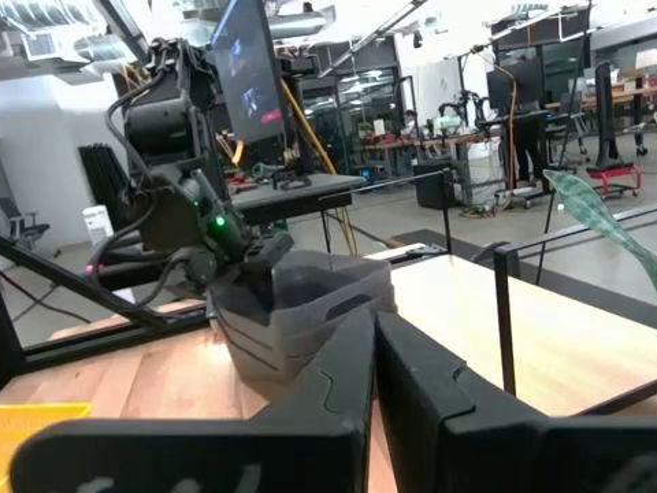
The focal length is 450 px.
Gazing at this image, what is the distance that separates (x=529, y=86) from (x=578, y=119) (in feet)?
1.824

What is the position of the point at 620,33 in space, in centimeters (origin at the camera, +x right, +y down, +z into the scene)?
(274.8, -200.2, 409.6)

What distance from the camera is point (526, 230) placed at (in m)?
3.076

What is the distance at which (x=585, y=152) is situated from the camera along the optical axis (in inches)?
143.03

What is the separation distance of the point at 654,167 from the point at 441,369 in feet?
14.808

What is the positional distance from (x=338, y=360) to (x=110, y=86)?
5.239m

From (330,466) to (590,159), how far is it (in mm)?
4301

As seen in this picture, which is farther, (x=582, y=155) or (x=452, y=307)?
(x=582, y=155)

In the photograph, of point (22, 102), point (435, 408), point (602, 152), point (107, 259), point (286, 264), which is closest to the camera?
point (435, 408)

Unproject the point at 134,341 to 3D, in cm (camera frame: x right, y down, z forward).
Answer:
(-30.3, 14.9, 69.8)

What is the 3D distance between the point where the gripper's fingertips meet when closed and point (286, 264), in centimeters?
44.7

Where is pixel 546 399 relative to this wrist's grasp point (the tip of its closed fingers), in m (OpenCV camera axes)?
(0.156, 0.099, 0.229)

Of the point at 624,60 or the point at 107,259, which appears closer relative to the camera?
the point at 107,259

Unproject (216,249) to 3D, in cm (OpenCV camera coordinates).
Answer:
(-12.4, 0.4, 49.9)

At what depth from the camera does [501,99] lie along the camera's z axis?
11.740ft

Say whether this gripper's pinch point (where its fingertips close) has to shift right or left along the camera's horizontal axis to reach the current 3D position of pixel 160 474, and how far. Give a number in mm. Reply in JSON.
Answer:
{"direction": "left", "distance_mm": 27}

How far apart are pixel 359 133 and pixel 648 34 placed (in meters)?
2.747

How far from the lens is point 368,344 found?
8.4 centimetres

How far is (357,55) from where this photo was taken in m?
4.636

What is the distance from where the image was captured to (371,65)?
15.395 ft

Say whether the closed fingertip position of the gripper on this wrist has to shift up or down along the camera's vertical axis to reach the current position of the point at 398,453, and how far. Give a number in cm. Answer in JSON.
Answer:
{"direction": "down", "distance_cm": 2.1}

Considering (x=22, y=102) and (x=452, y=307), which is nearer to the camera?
(x=452, y=307)

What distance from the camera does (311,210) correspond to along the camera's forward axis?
3.693 ft

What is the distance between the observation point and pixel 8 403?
0.577 metres

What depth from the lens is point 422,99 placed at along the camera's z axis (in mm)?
4623

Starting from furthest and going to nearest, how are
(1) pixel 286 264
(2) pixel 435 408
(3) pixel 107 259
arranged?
(3) pixel 107 259 > (1) pixel 286 264 > (2) pixel 435 408

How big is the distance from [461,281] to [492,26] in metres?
4.734
